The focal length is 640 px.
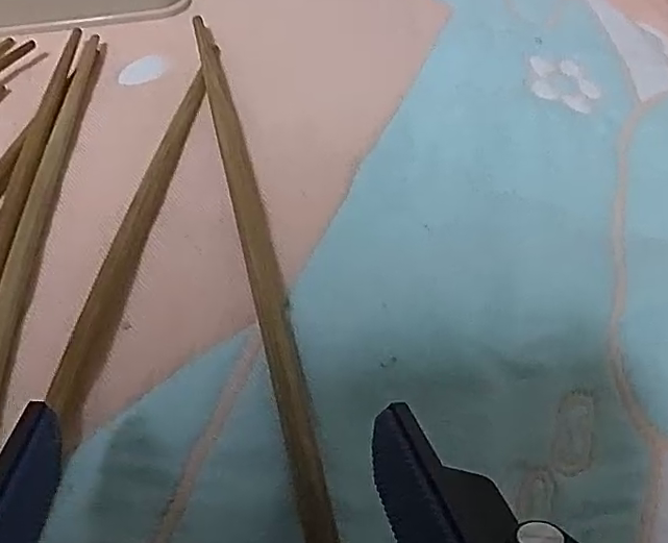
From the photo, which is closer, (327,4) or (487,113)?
(487,113)

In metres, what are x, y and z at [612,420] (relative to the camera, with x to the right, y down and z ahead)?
(0.071, 0.037, 0.149)

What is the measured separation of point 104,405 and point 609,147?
19.0 centimetres

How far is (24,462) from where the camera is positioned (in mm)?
87

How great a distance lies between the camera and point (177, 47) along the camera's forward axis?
25.0 centimetres

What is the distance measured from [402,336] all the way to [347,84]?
0.369 ft

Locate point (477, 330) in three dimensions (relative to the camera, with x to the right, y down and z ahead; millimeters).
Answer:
(38, 15, 165)

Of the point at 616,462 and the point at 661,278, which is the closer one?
the point at 616,462

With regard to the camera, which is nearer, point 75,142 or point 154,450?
point 154,450

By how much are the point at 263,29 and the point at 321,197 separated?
107mm

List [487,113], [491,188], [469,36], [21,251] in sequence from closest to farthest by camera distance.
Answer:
[21,251] → [491,188] → [487,113] → [469,36]

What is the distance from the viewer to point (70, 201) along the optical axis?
0.616 ft

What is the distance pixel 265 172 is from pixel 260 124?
0.03 meters

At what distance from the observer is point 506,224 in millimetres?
190

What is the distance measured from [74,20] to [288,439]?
22.0 cm

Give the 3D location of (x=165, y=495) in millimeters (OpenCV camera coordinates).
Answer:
(-36, 50, 132)

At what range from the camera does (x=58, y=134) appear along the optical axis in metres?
0.20

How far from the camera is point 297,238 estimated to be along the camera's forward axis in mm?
183

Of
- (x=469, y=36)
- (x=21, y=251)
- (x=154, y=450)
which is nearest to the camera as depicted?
(x=154, y=450)

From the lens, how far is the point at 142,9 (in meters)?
0.26

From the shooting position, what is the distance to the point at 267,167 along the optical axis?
0.20m

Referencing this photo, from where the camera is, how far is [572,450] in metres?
0.14

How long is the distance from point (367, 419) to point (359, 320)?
0.03 meters
